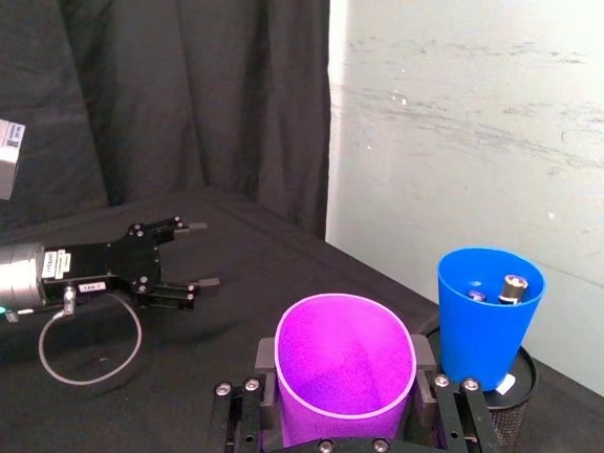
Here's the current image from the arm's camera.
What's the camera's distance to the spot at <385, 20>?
80.5 cm

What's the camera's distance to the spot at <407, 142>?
85.0 cm

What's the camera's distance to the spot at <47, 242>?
68.6 cm

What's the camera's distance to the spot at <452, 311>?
25.2 cm

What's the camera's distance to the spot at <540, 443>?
34.6 cm

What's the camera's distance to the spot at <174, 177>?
87.2 cm

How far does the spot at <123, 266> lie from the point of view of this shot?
38.6 cm

